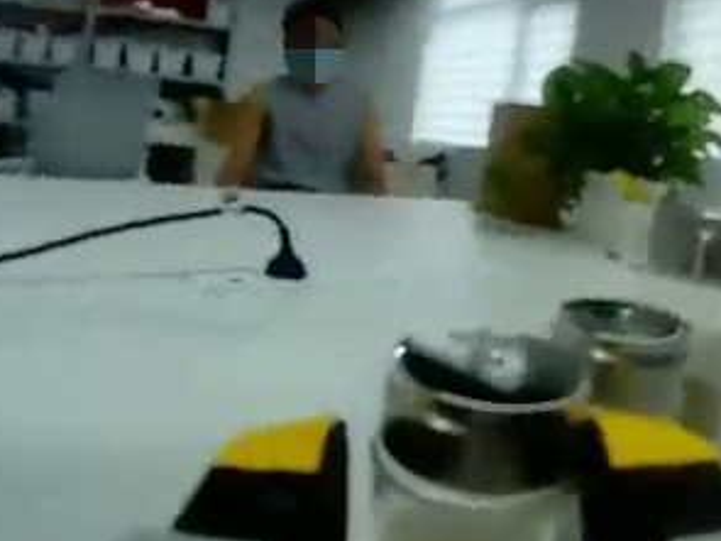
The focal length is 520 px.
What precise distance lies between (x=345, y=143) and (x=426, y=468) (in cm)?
172.3

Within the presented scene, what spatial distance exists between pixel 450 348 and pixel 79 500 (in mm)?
149

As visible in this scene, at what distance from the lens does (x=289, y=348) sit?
317 mm

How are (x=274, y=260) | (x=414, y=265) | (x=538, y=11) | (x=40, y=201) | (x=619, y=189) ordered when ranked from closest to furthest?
(x=274, y=260) < (x=414, y=265) < (x=40, y=201) < (x=619, y=189) < (x=538, y=11)

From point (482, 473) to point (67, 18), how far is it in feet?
17.690

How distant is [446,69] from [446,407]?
4.249 metres

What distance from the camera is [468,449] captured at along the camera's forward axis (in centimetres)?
9.1

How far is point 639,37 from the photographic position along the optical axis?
2306 millimetres

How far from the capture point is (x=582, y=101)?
798 millimetres

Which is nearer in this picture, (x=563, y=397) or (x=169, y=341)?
(x=563, y=397)

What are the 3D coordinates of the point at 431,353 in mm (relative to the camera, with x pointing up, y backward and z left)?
(-18, -108, -15)

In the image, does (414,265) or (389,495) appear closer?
(389,495)

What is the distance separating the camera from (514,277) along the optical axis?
1.828 feet

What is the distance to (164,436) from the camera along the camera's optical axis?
0.205m

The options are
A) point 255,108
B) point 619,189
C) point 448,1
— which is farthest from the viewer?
point 448,1

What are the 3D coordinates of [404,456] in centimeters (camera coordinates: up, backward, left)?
(-3.8, -9.9, -0.8)

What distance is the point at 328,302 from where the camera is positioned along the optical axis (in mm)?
414

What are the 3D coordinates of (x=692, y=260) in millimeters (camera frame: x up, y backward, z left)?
(0, -153, -117)

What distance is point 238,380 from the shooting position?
10.48 inches

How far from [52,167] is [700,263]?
187.0cm

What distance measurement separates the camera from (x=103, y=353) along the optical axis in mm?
265

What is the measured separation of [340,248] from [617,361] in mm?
501
